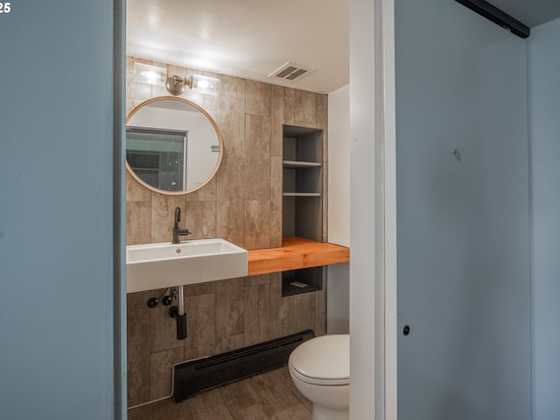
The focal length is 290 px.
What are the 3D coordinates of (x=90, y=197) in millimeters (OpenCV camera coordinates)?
(-313, -21, 474)

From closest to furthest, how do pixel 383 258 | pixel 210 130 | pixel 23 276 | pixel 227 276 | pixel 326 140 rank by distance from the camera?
pixel 23 276 < pixel 383 258 < pixel 227 276 < pixel 210 130 < pixel 326 140

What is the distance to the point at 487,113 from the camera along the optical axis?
107 centimetres

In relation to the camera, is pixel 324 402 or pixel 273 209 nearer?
pixel 324 402

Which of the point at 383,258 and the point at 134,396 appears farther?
the point at 134,396

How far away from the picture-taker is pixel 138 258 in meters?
1.75

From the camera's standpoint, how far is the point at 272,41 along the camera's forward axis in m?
1.65

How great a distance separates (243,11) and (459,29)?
0.93 meters

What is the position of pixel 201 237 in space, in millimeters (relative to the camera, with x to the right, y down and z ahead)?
(-561, 197, 2044)

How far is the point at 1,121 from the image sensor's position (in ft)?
1.39

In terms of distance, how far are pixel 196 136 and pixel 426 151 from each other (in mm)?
1571

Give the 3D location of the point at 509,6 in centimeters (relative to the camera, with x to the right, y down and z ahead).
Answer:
(86, -77, 108)

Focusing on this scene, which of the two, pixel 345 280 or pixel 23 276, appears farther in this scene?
pixel 345 280

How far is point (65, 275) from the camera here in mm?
458

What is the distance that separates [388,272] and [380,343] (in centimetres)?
21

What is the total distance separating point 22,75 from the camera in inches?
17.0

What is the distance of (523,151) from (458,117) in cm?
50

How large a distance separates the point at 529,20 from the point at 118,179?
1.65 metres

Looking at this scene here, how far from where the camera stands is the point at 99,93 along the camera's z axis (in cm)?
48

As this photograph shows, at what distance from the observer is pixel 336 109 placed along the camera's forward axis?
8.01 ft

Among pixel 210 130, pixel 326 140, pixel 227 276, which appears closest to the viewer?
pixel 227 276

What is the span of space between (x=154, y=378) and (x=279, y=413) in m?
0.84

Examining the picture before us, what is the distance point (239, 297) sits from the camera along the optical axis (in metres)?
2.15
